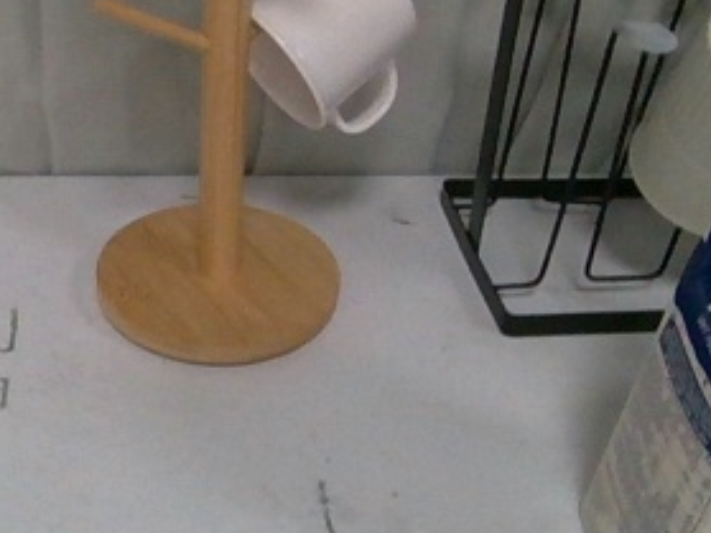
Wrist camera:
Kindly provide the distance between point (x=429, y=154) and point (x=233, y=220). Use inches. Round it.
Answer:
Approximately 7 inches.
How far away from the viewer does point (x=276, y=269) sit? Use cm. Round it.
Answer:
Estimated at 53 centimeters.
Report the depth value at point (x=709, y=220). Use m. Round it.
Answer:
Roughly 0.50 meters.
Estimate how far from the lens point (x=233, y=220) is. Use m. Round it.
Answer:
The camera is 0.50 meters from point (x=233, y=220).
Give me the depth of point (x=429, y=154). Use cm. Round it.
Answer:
It's 63 centimeters away.
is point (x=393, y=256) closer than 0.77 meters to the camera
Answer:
Yes
